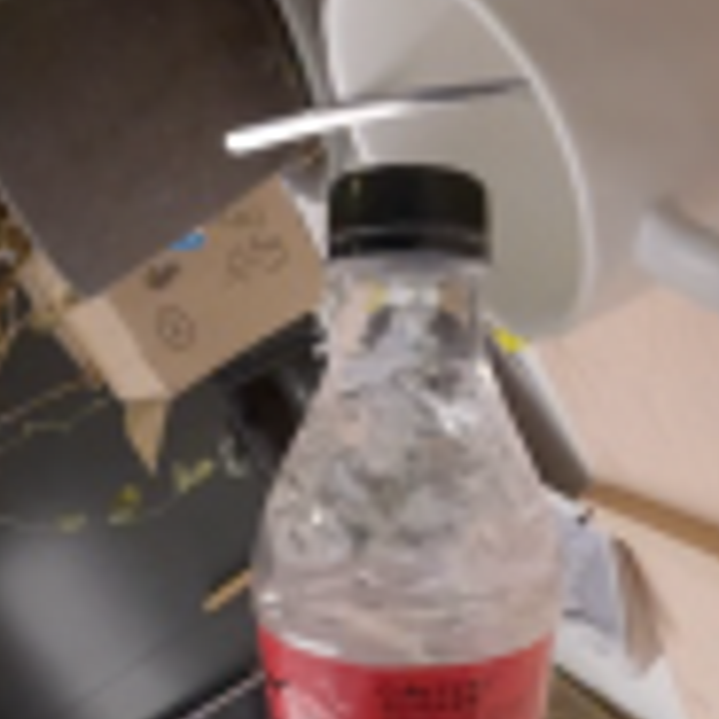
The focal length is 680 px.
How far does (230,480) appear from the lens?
234.7cm

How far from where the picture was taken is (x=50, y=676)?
7.233 feet

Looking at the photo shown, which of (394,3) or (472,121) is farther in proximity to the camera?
(472,121)

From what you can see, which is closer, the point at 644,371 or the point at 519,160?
the point at 519,160

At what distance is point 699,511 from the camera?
27.1cm

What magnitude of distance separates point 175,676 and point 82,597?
18.11 inches

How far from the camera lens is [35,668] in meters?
2.195

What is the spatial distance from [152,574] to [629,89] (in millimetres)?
2459

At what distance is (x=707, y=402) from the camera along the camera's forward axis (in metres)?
0.233

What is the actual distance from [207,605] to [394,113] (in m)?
2.380

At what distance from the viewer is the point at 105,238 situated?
14.13 inches

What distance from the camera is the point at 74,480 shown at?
227.4 cm

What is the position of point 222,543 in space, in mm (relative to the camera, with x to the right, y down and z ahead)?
(-492, 630, 2330)

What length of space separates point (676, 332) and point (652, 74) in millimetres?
159

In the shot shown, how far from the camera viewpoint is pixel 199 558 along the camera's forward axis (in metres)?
2.313

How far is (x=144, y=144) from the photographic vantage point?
33.4 cm

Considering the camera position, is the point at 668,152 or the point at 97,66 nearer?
the point at 668,152

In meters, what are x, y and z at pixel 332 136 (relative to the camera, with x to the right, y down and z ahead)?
(-0.016, -0.120, 0.348)

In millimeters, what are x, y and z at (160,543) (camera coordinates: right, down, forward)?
(-718, 619, 2300)

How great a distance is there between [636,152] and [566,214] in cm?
7.4

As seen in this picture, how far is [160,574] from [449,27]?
2.407m

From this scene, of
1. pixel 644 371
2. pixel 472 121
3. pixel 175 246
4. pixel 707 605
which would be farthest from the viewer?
pixel 175 246

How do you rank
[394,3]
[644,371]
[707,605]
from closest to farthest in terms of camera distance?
[394,3] < [644,371] < [707,605]
